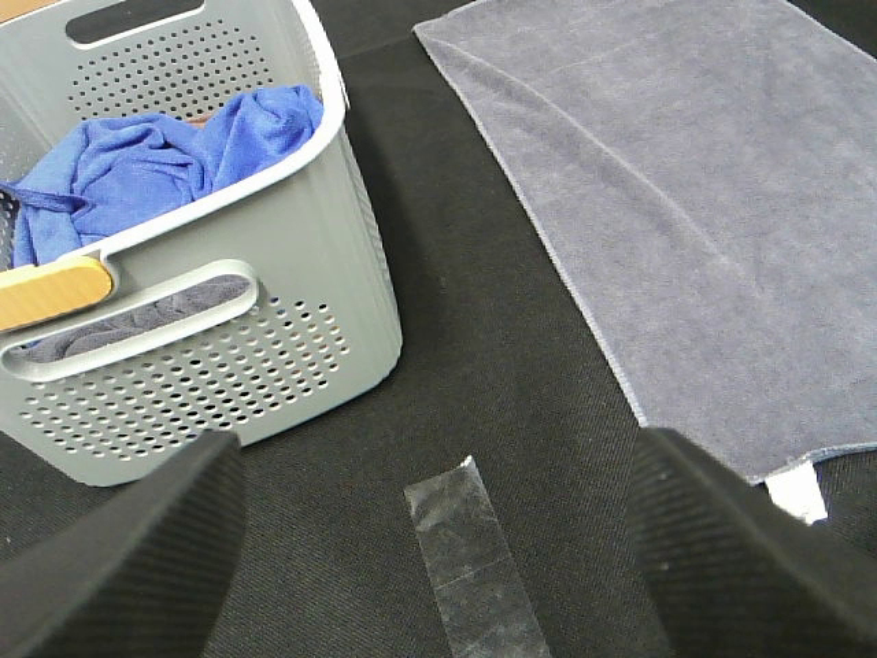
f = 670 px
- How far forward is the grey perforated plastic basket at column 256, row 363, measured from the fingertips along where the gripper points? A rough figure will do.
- 24cm.
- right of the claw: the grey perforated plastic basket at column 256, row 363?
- No.
